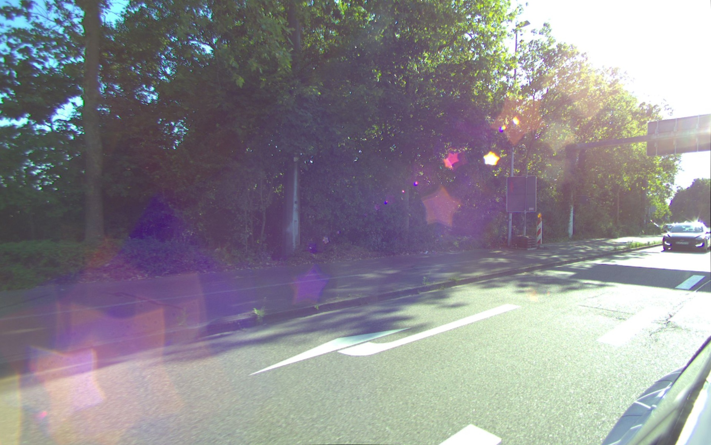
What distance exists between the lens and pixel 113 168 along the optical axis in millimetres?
8105

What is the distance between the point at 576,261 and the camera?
13.1 metres

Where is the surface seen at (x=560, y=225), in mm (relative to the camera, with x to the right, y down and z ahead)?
(12669, 425, 22225)

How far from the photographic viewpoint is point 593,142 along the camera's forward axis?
932 inches

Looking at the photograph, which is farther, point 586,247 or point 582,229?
point 582,229

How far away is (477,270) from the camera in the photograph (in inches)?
388

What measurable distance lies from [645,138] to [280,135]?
23.5 meters

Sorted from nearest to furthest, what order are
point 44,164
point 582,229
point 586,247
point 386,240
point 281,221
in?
point 44,164 → point 281,221 → point 386,240 → point 586,247 → point 582,229

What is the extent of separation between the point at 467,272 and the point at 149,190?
305 inches

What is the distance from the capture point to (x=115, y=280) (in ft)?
23.4

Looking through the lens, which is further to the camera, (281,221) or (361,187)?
(361,187)

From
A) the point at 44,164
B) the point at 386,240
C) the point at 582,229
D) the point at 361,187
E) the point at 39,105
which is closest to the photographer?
the point at 44,164

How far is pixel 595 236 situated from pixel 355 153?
2362 cm

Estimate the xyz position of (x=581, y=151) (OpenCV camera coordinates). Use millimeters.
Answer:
(16783, -4650, 26701)

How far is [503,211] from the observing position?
19279 mm

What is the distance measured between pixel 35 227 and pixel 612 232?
34.8m

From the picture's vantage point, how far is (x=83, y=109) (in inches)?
293

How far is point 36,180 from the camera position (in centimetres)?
798

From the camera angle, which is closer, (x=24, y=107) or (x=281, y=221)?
(x=24, y=107)

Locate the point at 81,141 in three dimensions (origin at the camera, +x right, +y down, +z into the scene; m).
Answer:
(-5.90, -1.62, 8.04)

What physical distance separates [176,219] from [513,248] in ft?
44.2

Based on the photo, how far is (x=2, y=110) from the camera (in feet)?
25.5

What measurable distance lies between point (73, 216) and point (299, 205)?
5.24m
